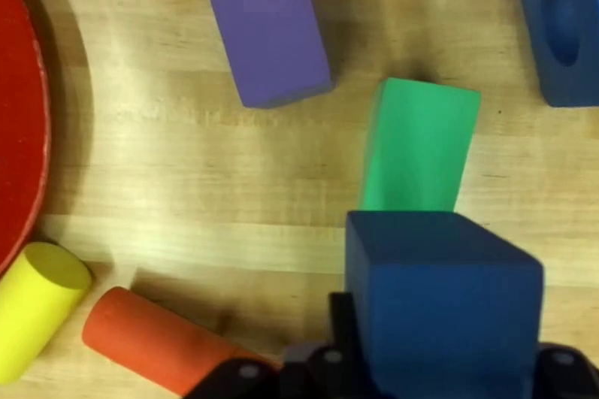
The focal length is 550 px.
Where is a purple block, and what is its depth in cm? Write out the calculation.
Location: (267, 27)
Opposite edges: (228, 57), (319, 32)
Span in the image = √((319 − 228)² + (57 − 32)²) = 94 px
Actual span ≈ 3.6 cm
Depth = focal length × actual span / span in the image = 550 × 3.6 / 94 = 21.1 cm
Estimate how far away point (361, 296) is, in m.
0.141
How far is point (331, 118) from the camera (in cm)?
28.5
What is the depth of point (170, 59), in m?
0.283
